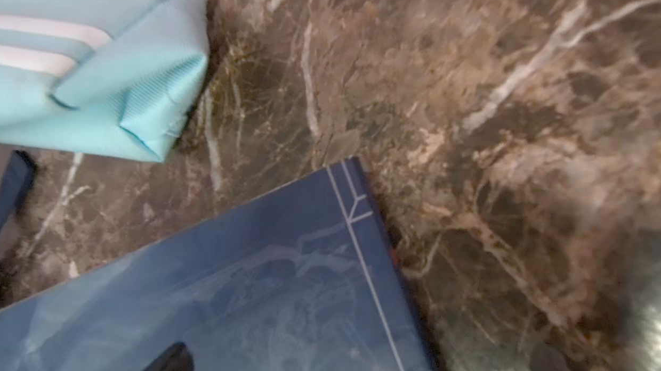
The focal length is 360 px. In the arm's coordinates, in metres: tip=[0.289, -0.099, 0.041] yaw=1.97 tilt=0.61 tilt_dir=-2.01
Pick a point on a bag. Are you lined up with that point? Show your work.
Bag: at (22, 54)
Where the gripper would land if it went straight down: (392, 289)
Error right in the image ≈ -0.108 m
Error up in the image ≈ 0.075 m
Image right, in the arm's axes = (cos(yaw), sin(yaw)) = (cos(1.97), sin(1.97)) = (-0.389, 0.921)
Image up, in the arm's axes = (-sin(yaw), cos(yaw)) = (-0.921, -0.389)
Move = error right × image right + error up × image up = -0.108 × (-0.389, 0.921) + 0.075 × (-0.921, -0.389) = (-0.027, -0.129) m
Target = tip + move = (0.289, -0.099) + (-0.027, -0.129) = (0.262, -0.228) m
Length of the move = √((-0.027)² + (-0.129)²) = 0.132 m
Lined up (within 0.02 m)? 0.132 ≥ 0.02, so no
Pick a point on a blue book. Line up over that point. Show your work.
Blue book: at (274, 286)
Where the gripper would land if it went straight down: (392, 289)
Error right in the image ≈ -0.046 m
Error up in the image ≈ -0.006 m
Image right, in the arm's axes = (cos(yaw), sin(yaw)) = (cos(1.97), sin(1.97)) = (-0.389, 0.921)
Image up, in the arm's axes = (-sin(yaw), cos(yaw)) = (-0.921, -0.389)
Move = error right × image right + error up × image up = -0.046 × (-0.389, 0.921) + (-0.006) × (-0.921, -0.389) = (0.023, -0.040) m
Target = tip + move = (0.289, -0.099) + (0.023, -0.040) = (0.312, -0.139) m
Length of the move = √(0.023² + (-0.040)²) = 0.046 m
Already lined up (within 0.02 m)? 0.046 ≥ 0.02, so no
